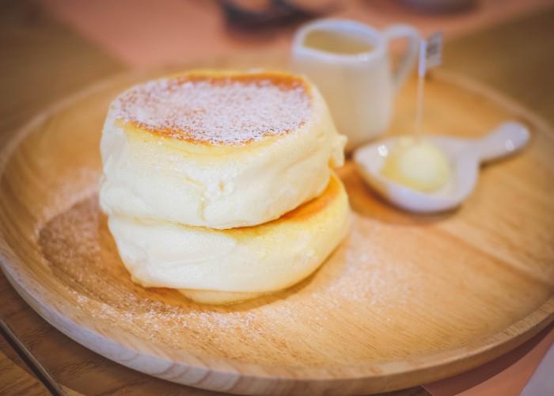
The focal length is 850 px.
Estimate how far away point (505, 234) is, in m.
0.43
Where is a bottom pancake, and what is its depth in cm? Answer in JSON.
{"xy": [234, 251], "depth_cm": 37.0}
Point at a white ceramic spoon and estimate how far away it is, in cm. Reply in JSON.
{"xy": [458, 163], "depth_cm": 47.0}
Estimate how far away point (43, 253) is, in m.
0.40
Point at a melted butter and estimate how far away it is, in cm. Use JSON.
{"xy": [417, 165], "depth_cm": 44.6}
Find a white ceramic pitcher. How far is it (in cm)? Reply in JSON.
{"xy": [355, 74], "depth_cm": 45.6}
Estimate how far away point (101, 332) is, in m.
0.34
